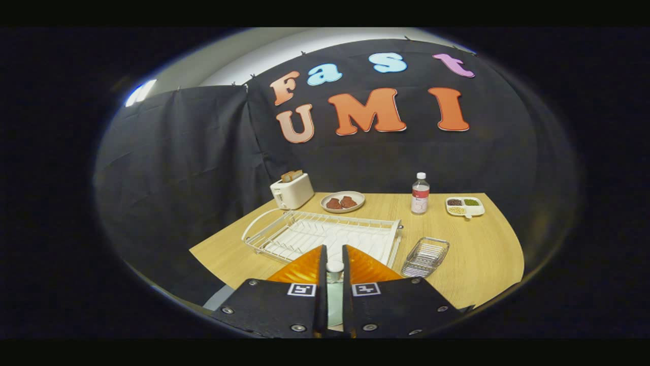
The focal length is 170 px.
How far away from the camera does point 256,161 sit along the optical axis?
108.0cm

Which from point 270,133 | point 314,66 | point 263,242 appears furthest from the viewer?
point 270,133

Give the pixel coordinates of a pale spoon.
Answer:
[334,267]

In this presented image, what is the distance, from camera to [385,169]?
781mm

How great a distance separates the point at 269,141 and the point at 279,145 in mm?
93

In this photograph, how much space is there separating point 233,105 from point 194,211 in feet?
2.965

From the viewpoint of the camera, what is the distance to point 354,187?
0.907 meters

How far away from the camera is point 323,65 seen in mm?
672

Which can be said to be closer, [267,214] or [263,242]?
[263,242]

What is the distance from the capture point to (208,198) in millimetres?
918

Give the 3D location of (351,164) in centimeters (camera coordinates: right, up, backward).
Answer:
(10.9, 15.2, -86.0)

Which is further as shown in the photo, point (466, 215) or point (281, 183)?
point (281, 183)

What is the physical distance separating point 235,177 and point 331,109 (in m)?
0.844

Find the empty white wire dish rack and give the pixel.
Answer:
(325, 235)

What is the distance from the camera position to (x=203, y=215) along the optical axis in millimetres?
890

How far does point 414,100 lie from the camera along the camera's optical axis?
582 millimetres

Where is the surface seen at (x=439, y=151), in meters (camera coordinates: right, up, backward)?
(0.494, 0.198, -0.624)

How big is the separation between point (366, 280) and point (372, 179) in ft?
2.596

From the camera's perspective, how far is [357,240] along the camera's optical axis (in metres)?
0.494
